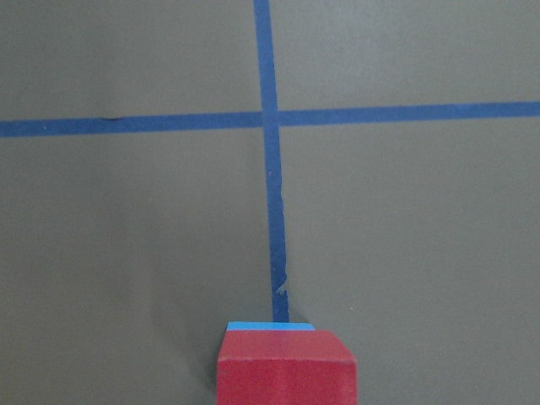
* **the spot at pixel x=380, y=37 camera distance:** 28.4 cm
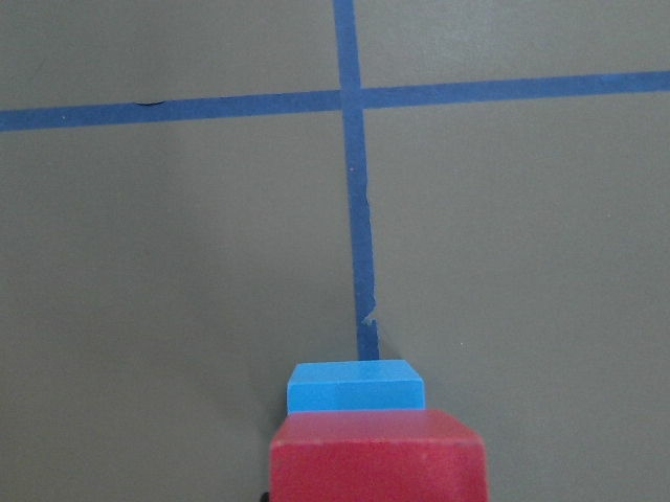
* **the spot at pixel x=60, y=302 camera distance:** 22.5 cm
